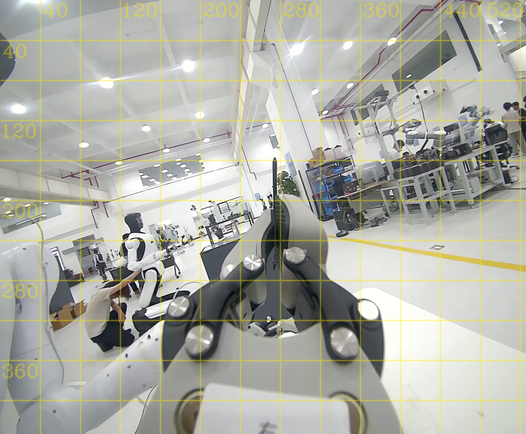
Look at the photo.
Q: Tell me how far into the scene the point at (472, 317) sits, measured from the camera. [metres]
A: 1.21
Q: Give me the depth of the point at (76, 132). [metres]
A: 3.86
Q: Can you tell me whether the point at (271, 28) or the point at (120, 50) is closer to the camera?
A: point at (120, 50)
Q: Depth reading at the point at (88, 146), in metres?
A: 4.46
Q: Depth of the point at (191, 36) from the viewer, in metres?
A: 3.06
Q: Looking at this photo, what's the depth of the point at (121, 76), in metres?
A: 3.19
